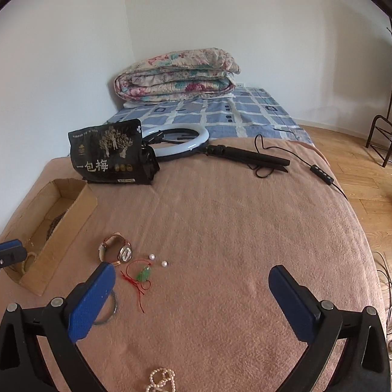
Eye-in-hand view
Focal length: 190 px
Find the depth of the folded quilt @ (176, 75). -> around 0.912 meters
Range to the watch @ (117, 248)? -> around 0.292 meters
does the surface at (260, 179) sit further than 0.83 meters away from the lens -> no
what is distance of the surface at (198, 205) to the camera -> around 0.353 meters
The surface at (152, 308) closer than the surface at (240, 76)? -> yes
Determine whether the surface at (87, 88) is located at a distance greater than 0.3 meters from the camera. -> yes
